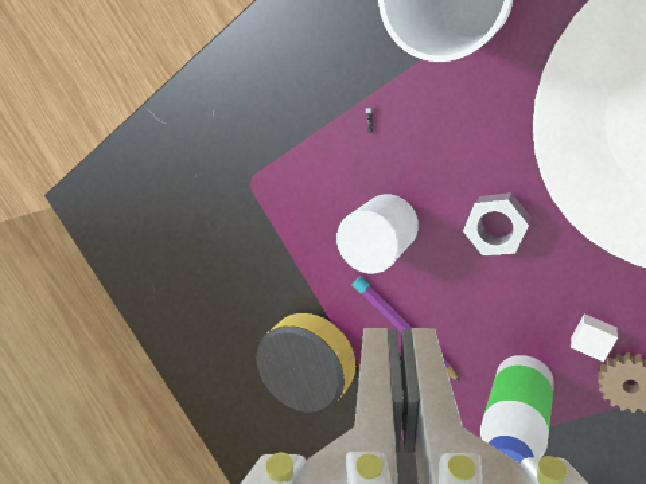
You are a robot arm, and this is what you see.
Q1. At what distance from the camera does the block seen at (594, 338) appear?
A1. 0.371 metres

Q2. At what distance from the camera does the pencil seen at (390, 313) appear?
A2. 0.442 metres

Q3. At what distance from the camera does the bottle seen at (520, 408) appear?
A3. 0.354 metres

Q4. At what distance from the camera does the nut seen at (490, 239) appear?
A4. 0.385 metres

